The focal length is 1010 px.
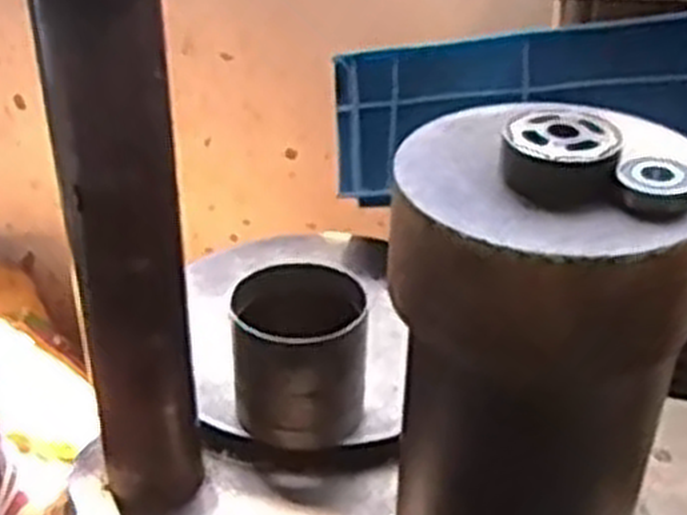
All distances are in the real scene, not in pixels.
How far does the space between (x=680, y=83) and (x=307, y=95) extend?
0.487 meters

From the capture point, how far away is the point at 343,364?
24.76 inches

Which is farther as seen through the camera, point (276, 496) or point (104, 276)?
point (276, 496)

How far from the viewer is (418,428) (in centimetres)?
53.8

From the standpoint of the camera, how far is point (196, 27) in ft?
3.649

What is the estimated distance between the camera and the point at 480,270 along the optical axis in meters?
0.438

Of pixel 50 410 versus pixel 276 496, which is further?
pixel 50 410

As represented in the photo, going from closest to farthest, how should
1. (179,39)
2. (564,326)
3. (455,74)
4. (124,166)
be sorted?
(564,326)
(124,166)
(455,74)
(179,39)

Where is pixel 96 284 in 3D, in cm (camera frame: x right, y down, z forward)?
(-13.7, 1.5, 55.2)

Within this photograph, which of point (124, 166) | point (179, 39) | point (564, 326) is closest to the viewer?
point (564, 326)

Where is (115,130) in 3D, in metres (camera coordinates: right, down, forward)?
(-0.112, -0.063, 0.495)

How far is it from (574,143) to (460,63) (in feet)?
1.060

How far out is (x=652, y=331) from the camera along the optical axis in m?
0.453

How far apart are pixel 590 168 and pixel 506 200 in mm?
39

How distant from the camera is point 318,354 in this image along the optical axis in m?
0.620

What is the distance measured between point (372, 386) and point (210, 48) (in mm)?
561

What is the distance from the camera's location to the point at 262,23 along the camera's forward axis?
3.612 feet

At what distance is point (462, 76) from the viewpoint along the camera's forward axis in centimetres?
76.9

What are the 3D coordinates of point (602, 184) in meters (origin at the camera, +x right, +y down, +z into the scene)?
(0.114, -0.032, 0.466)

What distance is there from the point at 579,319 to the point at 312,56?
28.21 inches

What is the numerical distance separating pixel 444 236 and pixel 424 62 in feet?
1.183

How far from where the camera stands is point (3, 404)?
3.879ft
